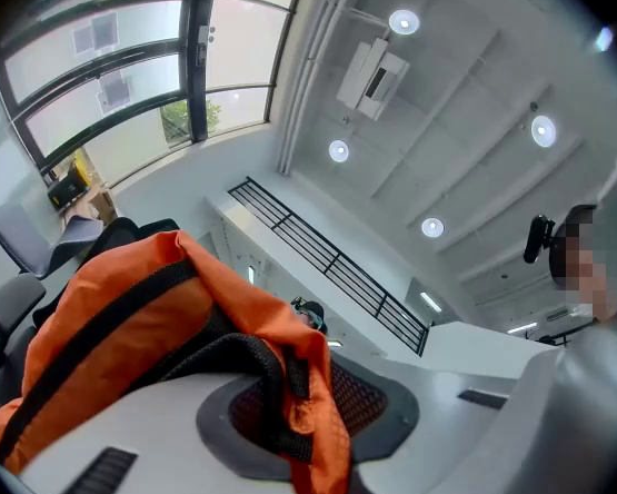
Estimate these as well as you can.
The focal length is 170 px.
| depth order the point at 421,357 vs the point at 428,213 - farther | The point at 428,213. |
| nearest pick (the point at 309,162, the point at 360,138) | The point at 360,138. |
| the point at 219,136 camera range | 2.96 m. |
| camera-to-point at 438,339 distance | 3.04 m. |
